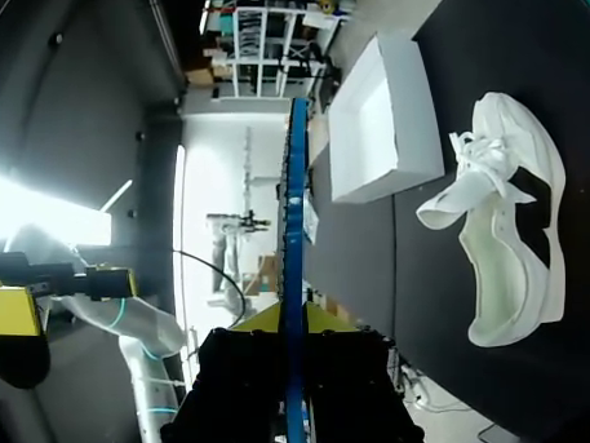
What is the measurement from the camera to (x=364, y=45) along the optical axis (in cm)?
237.3

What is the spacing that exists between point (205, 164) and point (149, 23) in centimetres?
271.7

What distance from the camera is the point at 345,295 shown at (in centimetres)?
97.0

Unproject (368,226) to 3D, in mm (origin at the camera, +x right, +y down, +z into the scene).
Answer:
(209, 16, 762)

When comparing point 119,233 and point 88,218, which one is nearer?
point 88,218

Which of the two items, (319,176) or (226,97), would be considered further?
(226,97)

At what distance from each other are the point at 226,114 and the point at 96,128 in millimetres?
2516

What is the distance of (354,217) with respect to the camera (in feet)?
2.870

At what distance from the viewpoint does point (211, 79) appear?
14.076ft

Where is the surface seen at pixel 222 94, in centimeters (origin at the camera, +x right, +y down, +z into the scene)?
(-139.2, -240.8, 471.7)

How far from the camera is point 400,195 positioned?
57.7cm

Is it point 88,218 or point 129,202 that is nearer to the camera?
point 88,218

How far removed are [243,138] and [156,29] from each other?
8.491 feet

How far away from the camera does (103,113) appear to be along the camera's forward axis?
2935 millimetres

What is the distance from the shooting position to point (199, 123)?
479.4 centimetres

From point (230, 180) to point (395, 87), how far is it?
15.107ft

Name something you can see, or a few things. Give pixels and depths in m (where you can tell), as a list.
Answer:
- shoe (509, 231): 0.194 m
- insole (295, 265)

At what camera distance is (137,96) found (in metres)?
3.850
